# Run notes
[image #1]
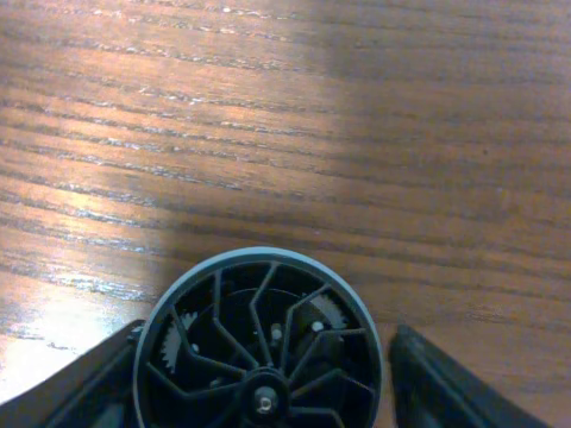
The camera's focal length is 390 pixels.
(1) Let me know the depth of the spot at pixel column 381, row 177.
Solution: Its depth is about 110 mm.
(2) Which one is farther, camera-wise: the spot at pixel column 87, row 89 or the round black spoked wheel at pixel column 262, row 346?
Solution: The spot at pixel column 87, row 89, I'd say.
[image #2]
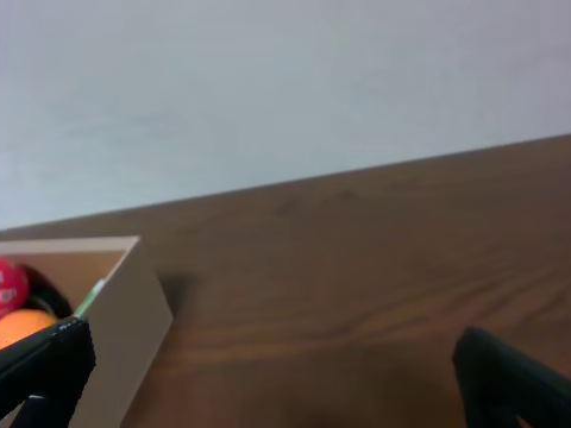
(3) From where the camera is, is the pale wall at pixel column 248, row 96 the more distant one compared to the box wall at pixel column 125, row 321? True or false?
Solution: true
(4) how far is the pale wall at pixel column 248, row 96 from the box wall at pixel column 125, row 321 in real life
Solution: It comes to 366 mm.
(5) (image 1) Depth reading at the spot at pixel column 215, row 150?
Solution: That's 106 mm.
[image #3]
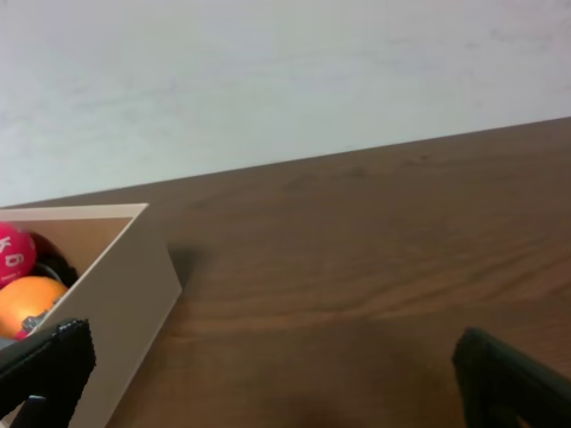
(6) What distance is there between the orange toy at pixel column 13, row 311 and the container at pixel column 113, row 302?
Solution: Close to 96 mm.
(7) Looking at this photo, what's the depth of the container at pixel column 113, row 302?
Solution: Around 289 mm.
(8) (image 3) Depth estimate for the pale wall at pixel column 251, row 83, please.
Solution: About 553 mm.
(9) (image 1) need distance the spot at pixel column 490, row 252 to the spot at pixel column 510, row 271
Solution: Around 8 mm.
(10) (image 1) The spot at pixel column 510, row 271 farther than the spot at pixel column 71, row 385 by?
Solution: My estimate is 46 mm.
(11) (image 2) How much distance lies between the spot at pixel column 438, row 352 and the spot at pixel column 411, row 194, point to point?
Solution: Around 270 mm, point to point.
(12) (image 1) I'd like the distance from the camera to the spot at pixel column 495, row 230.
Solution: Somewhere near 112 mm.
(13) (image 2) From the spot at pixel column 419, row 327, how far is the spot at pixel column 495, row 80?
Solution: Straight line: 431 mm.
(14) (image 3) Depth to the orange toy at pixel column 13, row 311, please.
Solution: Estimated at 307 mm.
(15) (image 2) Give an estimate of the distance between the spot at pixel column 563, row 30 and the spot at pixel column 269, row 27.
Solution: Estimated: 416 mm.
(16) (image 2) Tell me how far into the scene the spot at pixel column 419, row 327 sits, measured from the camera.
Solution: Somewhere near 341 mm.
